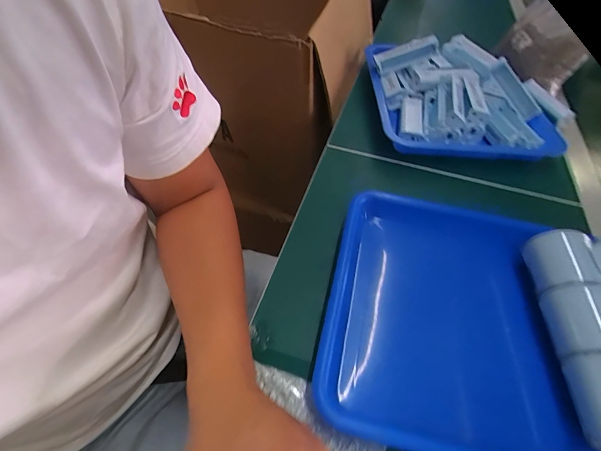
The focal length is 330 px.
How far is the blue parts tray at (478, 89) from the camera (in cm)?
53.4
